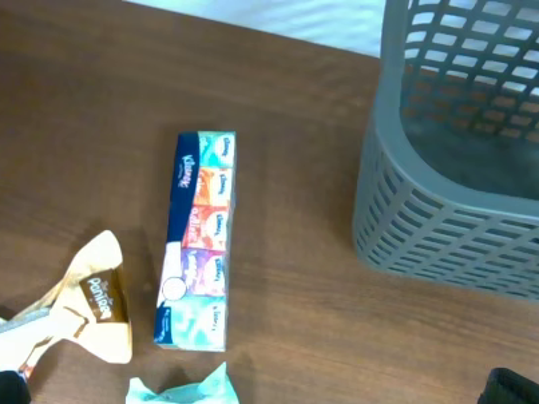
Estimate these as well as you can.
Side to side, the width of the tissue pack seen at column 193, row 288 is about 6.9 cm.
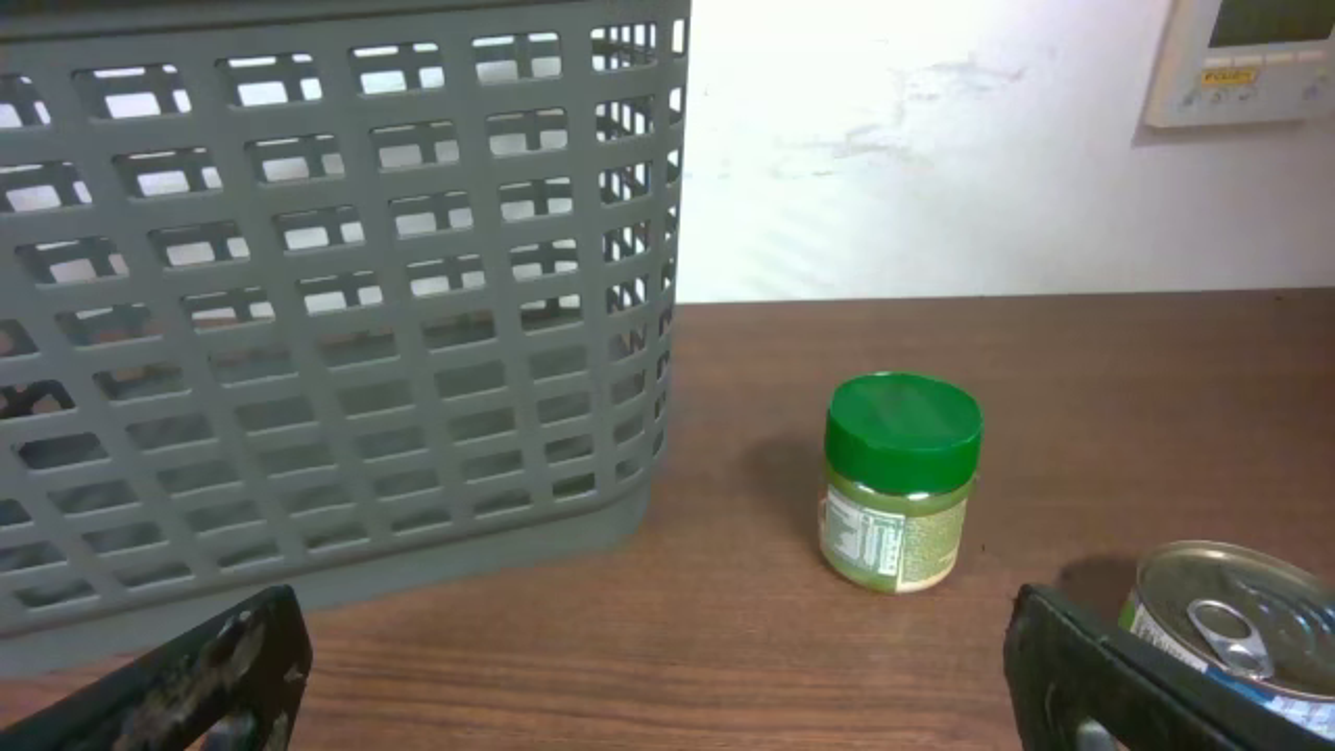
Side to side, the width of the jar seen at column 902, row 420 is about 6.1 cm.
